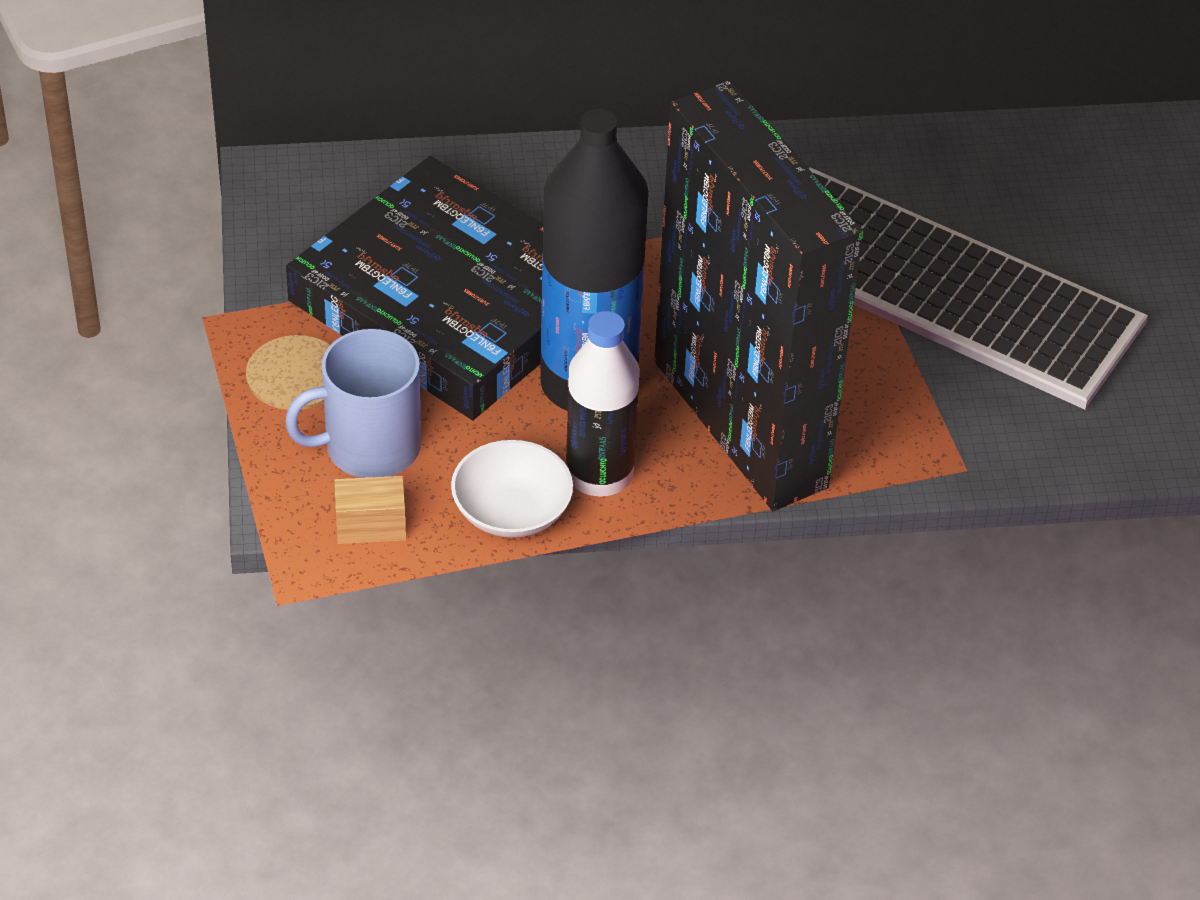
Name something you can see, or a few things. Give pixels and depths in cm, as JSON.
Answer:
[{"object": "keyboard", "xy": [985, 300], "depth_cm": 268.5}, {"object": "mug", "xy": [366, 404], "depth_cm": 246.9}]

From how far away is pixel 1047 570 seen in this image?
134.53 inches

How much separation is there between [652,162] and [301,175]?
338 mm

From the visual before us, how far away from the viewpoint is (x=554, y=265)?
248.0cm

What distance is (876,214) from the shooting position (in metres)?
2.758

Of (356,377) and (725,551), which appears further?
(725,551)

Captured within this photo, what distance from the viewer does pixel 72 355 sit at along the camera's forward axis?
360.0cm

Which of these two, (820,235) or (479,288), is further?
(479,288)

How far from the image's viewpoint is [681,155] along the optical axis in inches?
95.60

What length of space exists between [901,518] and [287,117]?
84.5 centimetres

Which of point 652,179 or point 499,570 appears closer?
point 652,179

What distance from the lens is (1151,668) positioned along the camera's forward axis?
3.325 metres

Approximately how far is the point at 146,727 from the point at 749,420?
1.019 metres

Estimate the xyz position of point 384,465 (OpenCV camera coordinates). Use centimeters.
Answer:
(-18.7, 1.3, 253.0)

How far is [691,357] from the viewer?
2.564 metres

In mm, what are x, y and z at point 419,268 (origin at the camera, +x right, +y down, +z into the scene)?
(-164, -165, 2647)

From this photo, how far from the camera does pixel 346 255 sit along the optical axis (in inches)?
104.55

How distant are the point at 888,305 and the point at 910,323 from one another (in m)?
0.027
